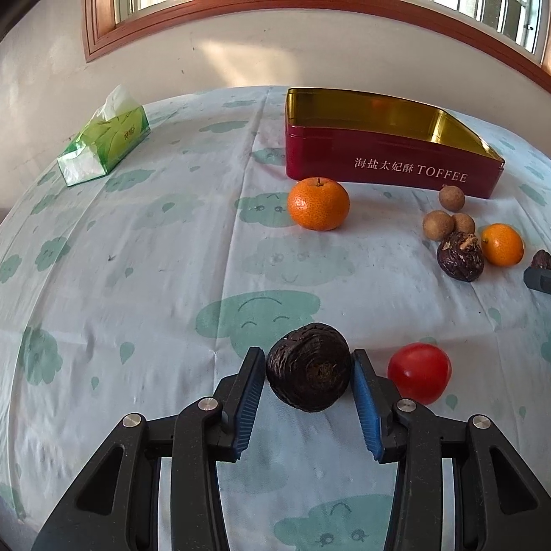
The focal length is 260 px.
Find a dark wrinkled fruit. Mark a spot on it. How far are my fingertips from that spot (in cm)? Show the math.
Where the fingertips would meet: pixel (305, 354), depth ≈ 13.1 cm
Dark wrinkled fruit: pixel (310, 364), depth ≈ 10.1 cm
Forward = object depth - fingertip depth = 10.1 - 13.1 = -3.0 cm
Right of the fingertips ≈ 0.2 cm
Down from the fingertips ≈ -0.4 cm
Distance = sqrt(forward^2 + right^2 + down^2) = sqrt((-3.0)^2 + 0.2^2 + (-0.4)^2) = 3.0 cm
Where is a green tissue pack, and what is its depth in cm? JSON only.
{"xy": [119, 125], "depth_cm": 23.5}
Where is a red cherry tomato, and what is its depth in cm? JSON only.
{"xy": [421, 370], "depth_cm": 10.2}
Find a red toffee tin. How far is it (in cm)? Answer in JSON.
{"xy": [340, 134], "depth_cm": 18.3}
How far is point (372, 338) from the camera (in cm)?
13.6
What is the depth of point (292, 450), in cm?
10.3
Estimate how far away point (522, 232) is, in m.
0.203
